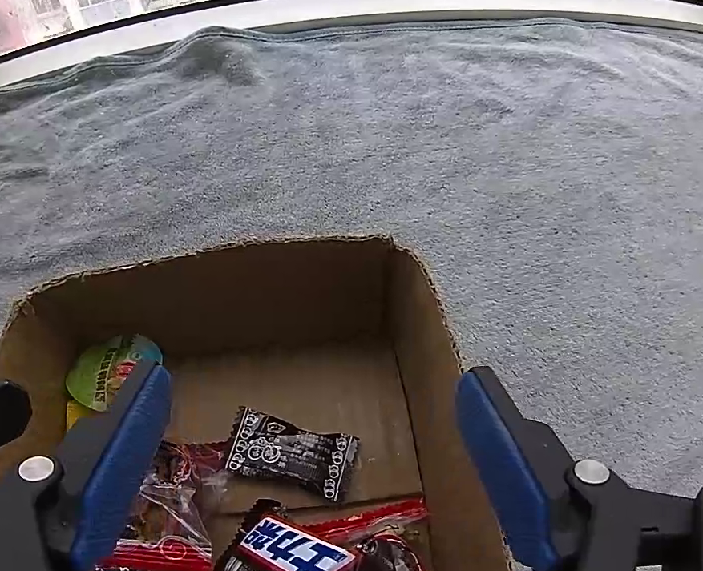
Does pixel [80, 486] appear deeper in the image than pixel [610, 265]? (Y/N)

N

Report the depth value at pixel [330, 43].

Its depth is about 37.3 cm.

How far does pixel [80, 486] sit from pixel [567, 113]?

~36.2 cm

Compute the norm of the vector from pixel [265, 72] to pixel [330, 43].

~6.5 cm

